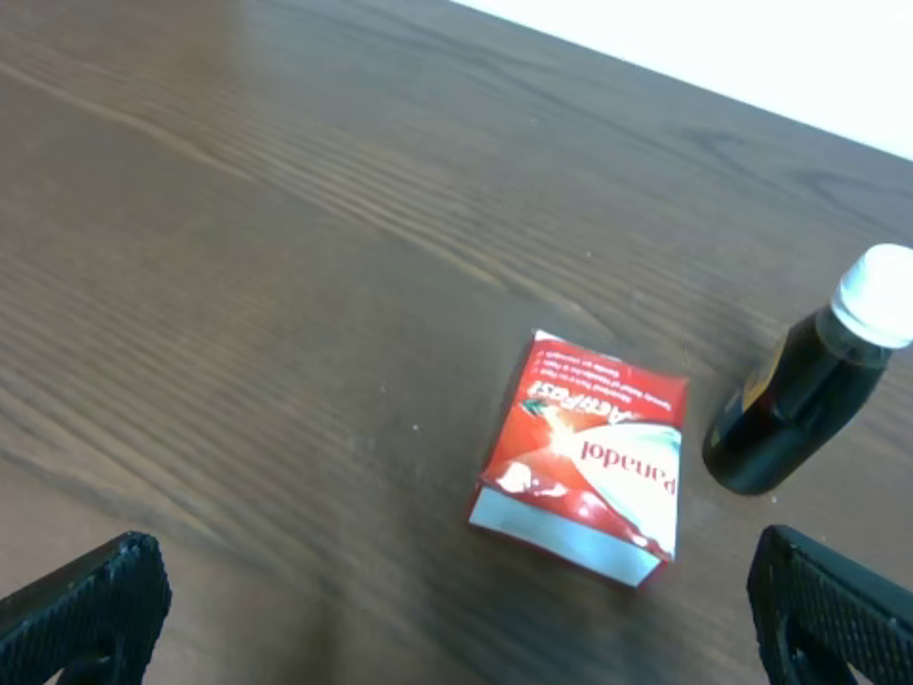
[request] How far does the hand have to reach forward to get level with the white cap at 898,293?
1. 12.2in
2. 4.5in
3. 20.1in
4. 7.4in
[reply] 2. 4.5in
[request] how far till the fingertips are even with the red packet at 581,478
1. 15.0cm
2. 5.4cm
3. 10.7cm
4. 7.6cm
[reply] 3. 10.7cm
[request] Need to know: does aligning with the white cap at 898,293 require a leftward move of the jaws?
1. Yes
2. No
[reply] 2. No
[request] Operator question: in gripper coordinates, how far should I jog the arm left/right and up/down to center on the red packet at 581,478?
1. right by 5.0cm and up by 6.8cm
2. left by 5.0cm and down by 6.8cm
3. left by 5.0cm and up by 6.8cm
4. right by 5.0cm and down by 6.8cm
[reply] 4. right by 5.0cm and down by 6.8cm
